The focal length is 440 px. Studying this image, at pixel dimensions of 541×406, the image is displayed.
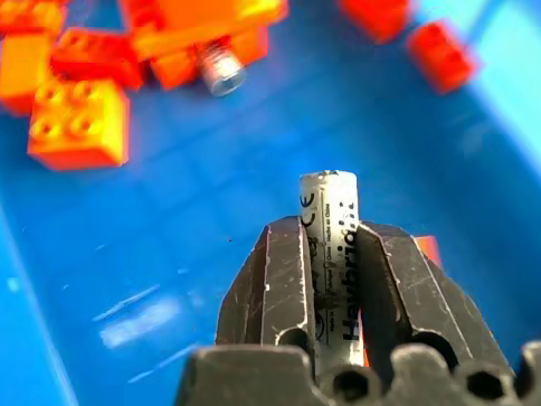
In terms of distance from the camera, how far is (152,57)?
0.632 feet

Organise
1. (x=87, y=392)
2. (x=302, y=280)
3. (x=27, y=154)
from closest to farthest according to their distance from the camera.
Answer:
(x=302, y=280)
(x=87, y=392)
(x=27, y=154)

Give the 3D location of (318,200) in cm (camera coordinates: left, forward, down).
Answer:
(-1.0, 9.5, 0.0)

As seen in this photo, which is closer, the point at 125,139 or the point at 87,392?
the point at 87,392

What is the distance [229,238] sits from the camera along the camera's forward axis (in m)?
0.18

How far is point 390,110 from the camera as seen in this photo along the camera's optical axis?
0.20m

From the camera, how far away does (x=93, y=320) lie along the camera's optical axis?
0.17 m

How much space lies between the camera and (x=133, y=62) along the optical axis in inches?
7.78

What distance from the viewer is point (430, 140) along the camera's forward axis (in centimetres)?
18.9

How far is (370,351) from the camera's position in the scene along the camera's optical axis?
0.08 meters

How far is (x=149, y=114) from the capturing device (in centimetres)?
20.3

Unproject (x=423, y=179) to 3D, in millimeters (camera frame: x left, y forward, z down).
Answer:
(-64, 183, -10)

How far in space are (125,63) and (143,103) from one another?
0.02 metres

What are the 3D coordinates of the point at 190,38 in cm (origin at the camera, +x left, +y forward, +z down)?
(3.3, 18.8, -6.8)

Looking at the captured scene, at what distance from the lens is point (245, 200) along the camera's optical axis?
0.18 metres

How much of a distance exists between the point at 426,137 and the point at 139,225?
0.418ft

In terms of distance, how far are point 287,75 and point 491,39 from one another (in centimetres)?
9.7

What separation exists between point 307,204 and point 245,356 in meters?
0.05

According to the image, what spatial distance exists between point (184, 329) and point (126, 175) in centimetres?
7.1

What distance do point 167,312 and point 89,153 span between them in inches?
2.82

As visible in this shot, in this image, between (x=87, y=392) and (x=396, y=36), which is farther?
(x=396, y=36)

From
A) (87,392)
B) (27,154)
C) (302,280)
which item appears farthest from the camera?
(27,154)
